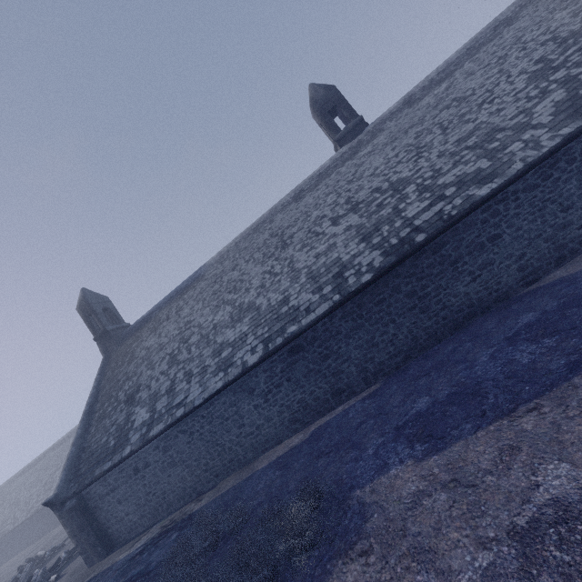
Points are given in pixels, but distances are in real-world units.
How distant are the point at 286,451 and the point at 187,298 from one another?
10.1 meters

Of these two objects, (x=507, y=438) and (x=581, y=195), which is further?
(x=581, y=195)

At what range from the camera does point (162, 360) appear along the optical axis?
14.0m

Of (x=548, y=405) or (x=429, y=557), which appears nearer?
(x=429, y=557)

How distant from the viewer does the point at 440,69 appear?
14281 mm

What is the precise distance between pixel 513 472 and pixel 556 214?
25.7ft

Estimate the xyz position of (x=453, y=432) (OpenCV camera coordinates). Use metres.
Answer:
(2.90, 2.53, 5.20)

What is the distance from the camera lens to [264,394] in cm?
1038

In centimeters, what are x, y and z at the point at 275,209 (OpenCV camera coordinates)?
(-84, -456, 1631)

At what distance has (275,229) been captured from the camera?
49.5 feet

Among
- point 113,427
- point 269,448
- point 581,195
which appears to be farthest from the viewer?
point 113,427

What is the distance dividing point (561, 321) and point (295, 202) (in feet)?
40.3

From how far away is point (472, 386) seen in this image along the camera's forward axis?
6.05 meters

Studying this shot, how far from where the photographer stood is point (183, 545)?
7.24 m

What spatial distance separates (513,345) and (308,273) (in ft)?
21.9

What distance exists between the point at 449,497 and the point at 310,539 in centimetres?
252

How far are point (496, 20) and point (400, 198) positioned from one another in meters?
11.4

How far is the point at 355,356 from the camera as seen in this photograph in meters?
9.64

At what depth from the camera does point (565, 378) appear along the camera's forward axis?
4.63 metres

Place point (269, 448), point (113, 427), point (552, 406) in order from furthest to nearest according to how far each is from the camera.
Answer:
1. point (113, 427)
2. point (269, 448)
3. point (552, 406)

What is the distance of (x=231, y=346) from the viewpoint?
452 inches

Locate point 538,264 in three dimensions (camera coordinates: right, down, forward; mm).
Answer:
(7158, -775, 8406)

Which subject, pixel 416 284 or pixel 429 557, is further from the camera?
pixel 416 284
